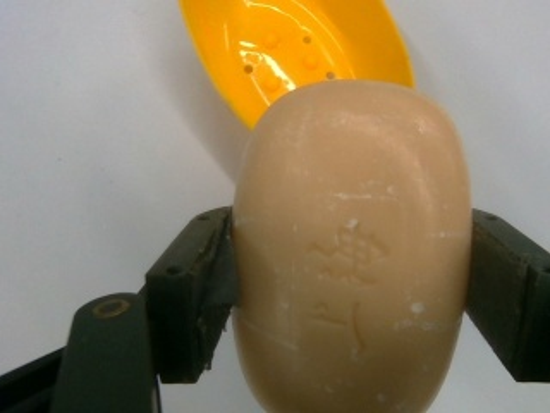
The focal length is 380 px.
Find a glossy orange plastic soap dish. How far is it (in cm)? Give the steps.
Position in the image: (296, 52)
Edges: (205, 66), (390, 18)
Size in the image = sqrt((390 - 205)^2 + (66 - 18)^2) = 191 px
Physical size: about 8.3 cm
Depth = focal length * physical size / size in the image = 380 * 8.3 / 191 = 16.5 cm
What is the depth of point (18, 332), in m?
0.177
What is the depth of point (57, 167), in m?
0.184
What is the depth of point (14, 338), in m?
0.177
